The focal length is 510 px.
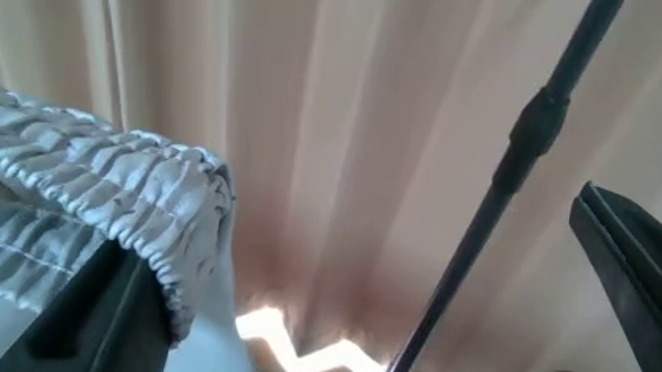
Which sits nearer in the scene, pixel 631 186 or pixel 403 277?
pixel 631 186

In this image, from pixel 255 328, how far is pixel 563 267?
25.00 inches

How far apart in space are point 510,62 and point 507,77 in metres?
0.021

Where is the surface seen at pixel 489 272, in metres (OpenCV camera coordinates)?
(0.266, 0.145, 0.837)

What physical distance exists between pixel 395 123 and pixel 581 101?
235mm

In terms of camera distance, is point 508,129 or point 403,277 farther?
point 403,277

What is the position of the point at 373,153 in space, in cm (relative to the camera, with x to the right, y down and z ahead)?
(6.3, -4.7, 75.3)

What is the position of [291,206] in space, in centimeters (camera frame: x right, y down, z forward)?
(-6.6, 3.6, 87.5)

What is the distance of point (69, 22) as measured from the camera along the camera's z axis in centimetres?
74.9

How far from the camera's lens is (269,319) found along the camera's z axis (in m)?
1.079

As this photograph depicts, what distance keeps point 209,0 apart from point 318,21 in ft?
0.477

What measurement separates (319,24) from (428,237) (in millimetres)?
378

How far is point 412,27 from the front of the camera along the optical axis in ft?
2.007

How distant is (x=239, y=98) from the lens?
2.492 feet

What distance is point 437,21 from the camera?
598mm

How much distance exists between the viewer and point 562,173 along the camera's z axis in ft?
2.194

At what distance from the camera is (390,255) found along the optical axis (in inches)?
34.83

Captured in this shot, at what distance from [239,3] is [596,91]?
44.5 cm

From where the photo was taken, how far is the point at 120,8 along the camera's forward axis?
2.332 feet

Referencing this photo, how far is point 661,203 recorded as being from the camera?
0.647 m
